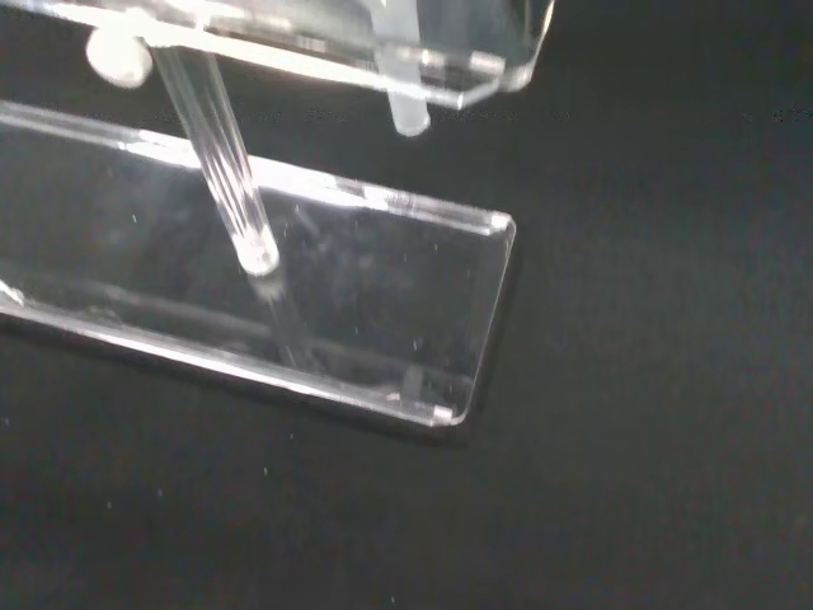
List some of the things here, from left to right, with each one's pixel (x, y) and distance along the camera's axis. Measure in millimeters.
white ball: [122, 60]; 181 mm
clear plastic tube: [192, 79]; 222 mm
clear acrylic rack: [198, 250]; 329 mm

